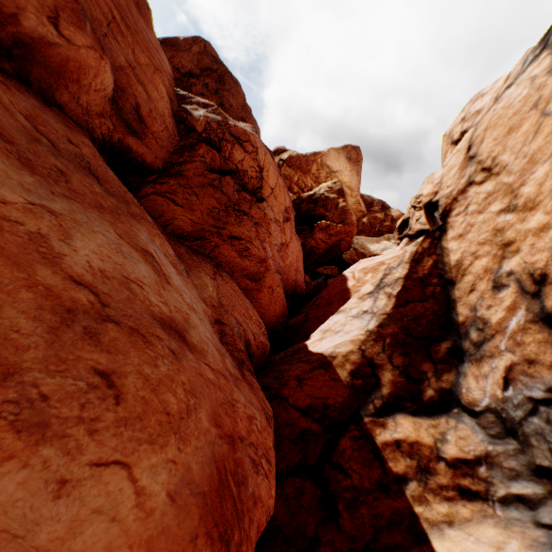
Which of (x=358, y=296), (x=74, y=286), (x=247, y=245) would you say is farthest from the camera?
(x=247, y=245)

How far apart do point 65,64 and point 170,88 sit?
943 cm

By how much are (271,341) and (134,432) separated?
531 inches

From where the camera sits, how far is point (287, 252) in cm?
2142

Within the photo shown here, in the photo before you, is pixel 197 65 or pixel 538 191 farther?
pixel 197 65

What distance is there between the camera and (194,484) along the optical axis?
439 cm

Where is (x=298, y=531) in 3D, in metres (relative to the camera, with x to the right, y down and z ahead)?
(0.57, 6.68, 7.89)

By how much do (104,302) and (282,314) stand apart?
12431mm

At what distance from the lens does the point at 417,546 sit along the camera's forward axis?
7.43 metres

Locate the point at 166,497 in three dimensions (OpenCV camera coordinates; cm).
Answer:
(-147, 298, 401)

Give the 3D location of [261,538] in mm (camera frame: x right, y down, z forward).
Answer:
(-386, 6891, 7911)

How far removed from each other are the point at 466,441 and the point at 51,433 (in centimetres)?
1037

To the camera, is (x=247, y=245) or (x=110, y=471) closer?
(x=110, y=471)

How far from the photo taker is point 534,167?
9082mm

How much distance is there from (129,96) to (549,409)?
20018 millimetres

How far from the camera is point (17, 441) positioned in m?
3.23

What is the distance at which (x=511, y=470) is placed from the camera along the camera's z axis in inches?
321

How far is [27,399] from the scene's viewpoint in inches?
137

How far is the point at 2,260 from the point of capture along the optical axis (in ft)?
13.7

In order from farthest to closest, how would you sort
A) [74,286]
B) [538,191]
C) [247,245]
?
[247,245] > [538,191] > [74,286]

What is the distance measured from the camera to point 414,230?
19.3 m

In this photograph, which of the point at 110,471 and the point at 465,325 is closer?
the point at 110,471

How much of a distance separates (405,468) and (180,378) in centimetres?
748
